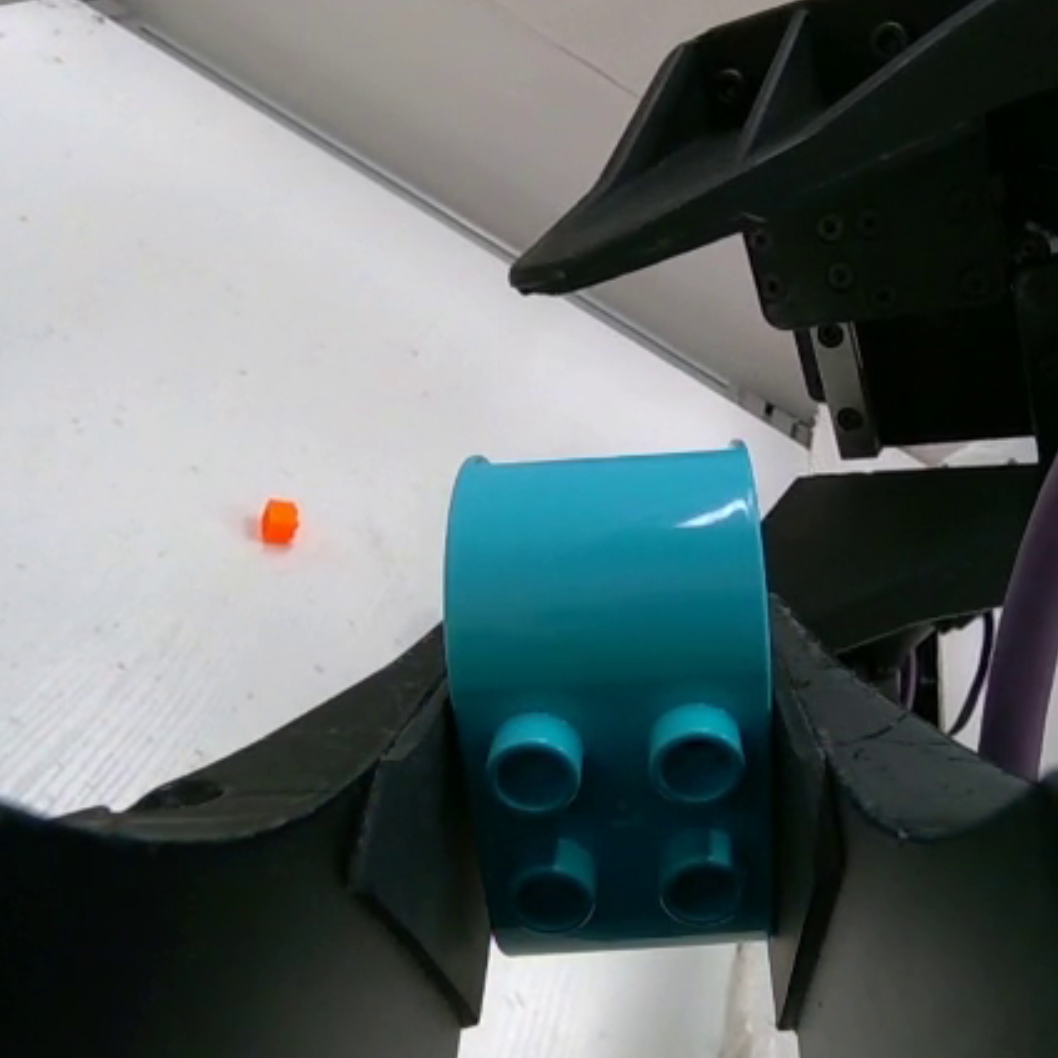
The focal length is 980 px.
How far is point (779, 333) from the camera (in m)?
0.886
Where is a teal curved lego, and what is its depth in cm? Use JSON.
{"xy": [604, 576], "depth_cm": 9.7}
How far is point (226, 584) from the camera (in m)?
0.463
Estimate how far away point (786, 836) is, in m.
0.100
